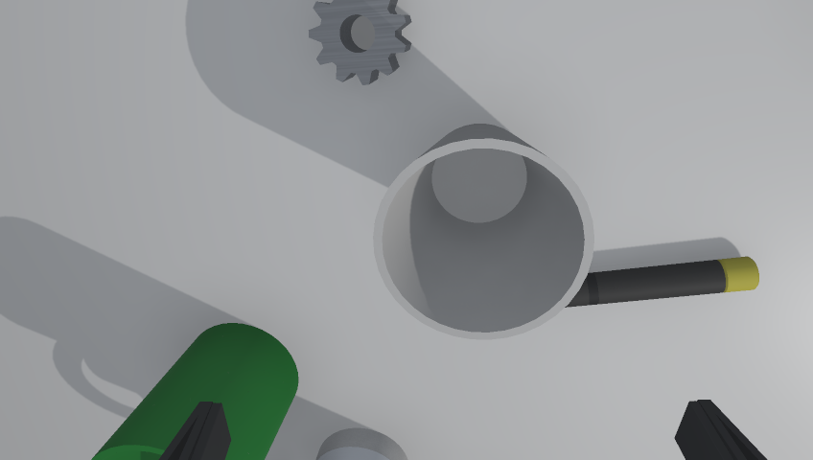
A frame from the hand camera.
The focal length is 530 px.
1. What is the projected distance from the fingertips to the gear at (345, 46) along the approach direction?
About 152 millimeters
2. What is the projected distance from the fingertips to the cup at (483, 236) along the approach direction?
About 135 millimeters
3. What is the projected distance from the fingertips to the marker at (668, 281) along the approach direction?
About 123 millimeters
